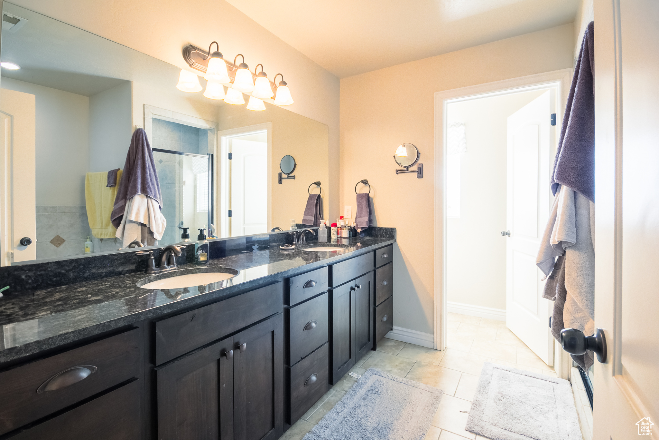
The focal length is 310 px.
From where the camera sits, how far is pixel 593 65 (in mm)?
1158

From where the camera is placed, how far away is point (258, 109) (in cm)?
217

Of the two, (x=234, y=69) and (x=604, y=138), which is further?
(x=234, y=69)

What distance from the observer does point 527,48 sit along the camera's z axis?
7.43 ft

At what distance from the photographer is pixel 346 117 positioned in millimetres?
3057

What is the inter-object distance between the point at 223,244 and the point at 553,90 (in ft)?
8.35

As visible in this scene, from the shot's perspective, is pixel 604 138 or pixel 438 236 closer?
pixel 604 138

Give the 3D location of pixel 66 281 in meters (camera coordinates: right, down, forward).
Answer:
(-1.06, 0.25, 1.25)

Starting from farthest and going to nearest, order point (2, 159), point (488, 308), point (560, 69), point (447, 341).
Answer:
point (488, 308) → point (447, 341) → point (560, 69) → point (2, 159)

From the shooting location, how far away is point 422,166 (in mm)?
2666

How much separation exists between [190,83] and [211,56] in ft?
0.65

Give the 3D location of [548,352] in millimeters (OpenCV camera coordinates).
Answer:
(1647, 994, 2342)

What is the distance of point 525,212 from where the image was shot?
262 cm

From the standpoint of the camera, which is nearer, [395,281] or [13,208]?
[13,208]

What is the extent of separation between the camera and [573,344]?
23.0 inches

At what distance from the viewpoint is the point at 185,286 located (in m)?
1.51

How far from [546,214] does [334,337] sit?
5.98 ft

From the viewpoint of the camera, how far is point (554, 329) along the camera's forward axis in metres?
1.35

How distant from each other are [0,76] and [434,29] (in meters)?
2.37

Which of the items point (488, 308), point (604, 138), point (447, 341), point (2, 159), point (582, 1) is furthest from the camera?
point (488, 308)

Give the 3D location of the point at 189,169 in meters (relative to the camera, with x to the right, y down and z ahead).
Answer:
(-0.79, -0.29, 1.75)

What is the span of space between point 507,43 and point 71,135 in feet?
9.15

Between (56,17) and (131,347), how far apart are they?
4.38 ft
